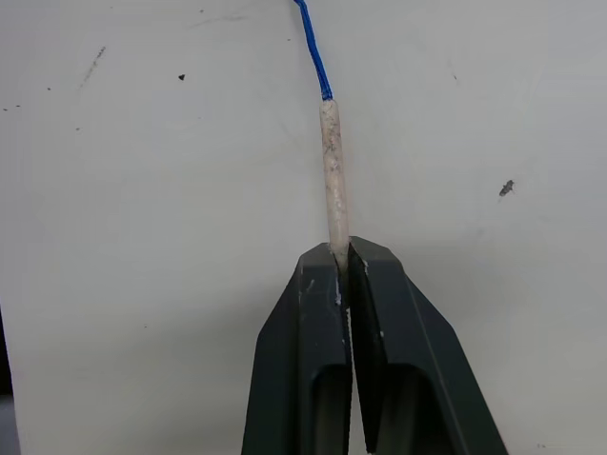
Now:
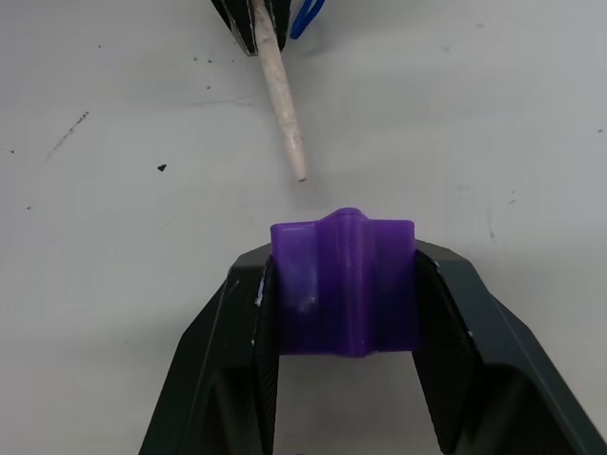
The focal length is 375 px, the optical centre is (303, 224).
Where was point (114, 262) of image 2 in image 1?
[160, 157]
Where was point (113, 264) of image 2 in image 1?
[160, 158]
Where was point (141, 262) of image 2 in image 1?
[183, 152]
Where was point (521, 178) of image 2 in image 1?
[467, 38]
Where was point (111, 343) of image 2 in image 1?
[175, 215]
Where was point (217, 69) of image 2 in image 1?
out of view
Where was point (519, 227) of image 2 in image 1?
[474, 72]
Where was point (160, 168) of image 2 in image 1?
[178, 81]
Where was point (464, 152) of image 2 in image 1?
[419, 27]
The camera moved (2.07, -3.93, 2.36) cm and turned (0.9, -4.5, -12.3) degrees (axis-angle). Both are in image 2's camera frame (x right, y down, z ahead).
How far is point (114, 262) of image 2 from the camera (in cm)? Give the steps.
Same point in image 1: (160, 157)
Lens distortion: small
With the camera's turn undone = (160, 157) rotated by (-0.9, 4.5, 12.3) degrees = (209, 140)
Disparity in y = 140 - 262 = -122 px
Pixels from centre = 140 - 224 = -84 px
Depth = (focal length · move down - pixels from centre · move ahead) / disparity = (375 · (-3.93) - (-84) · 2.36) / (-122) = (-1473.75 - (-198.24)) / (-122) = -1275.51 / (-122) = 10.5 cm
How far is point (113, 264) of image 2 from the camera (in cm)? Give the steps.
Same point in image 1: (160, 158)
Lens distortion: small
With the camera's turn undone = (160, 158) rotated by (-0.9, 4.5, 12.3) degrees = (209, 141)
Disparity in y = 141 - 264 = -123 px
Pixels from centre = 141 - 224 = -83 px
Depth = (focal length · move down - pixels from centre · move ahead) / disparity = (375 · (-3.93) - (-83) · 2.36) / (-123) = (-1473.75 - (-195.88)) / (-123) = -1277.87 / (-123) = 10.4 cm
